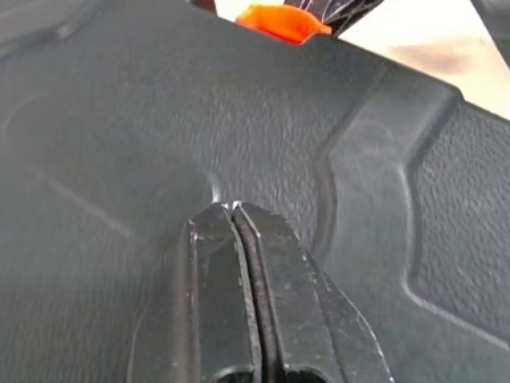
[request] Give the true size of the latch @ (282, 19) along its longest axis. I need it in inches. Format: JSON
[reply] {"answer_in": 1.0}
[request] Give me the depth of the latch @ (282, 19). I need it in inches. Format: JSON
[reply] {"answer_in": 6.2}
